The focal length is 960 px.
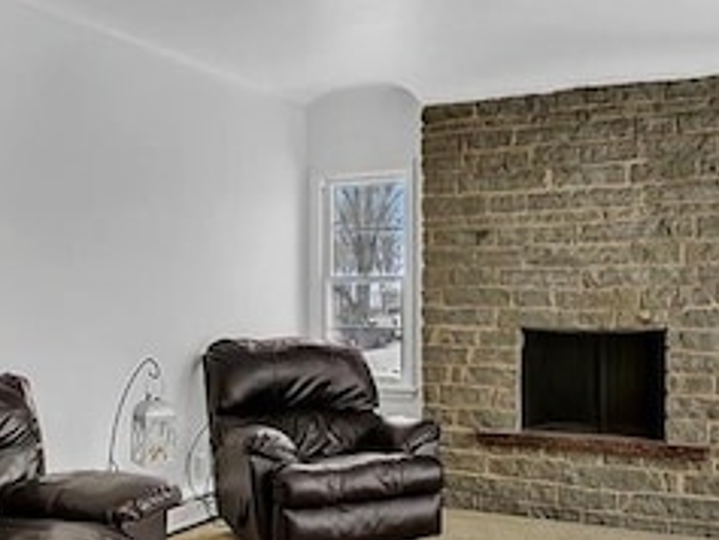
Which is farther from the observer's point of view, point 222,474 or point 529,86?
point 529,86

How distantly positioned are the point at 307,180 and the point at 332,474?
103 inches

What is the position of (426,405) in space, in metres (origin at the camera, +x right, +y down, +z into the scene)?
(0.41, 0.85, 6.12)

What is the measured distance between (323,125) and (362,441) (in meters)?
2.34

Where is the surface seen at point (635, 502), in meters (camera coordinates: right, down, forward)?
(1.53, 1.30, 5.52)

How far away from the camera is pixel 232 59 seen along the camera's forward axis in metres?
5.34

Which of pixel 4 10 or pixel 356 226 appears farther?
pixel 356 226

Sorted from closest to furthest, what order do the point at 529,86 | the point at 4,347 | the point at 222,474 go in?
the point at 4,347 → the point at 222,474 → the point at 529,86

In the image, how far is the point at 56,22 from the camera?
4.37 m

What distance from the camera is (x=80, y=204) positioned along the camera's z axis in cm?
453

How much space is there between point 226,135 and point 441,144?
138 cm

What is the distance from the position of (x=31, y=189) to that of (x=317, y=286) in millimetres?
2646

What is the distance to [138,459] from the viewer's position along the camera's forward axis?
4.62 metres

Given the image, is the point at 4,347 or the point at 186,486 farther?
the point at 186,486

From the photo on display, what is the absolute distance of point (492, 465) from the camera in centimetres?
587

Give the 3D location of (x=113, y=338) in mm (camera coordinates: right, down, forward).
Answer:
(-1229, 339, 4738)

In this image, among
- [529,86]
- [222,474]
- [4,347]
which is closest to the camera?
[4,347]

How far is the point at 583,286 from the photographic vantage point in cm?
571

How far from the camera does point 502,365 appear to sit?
233 inches

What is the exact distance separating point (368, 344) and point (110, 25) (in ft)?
9.24

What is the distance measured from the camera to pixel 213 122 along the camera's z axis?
5570 mm

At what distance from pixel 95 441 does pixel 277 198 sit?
223 centimetres

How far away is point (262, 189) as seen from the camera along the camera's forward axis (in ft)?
19.9
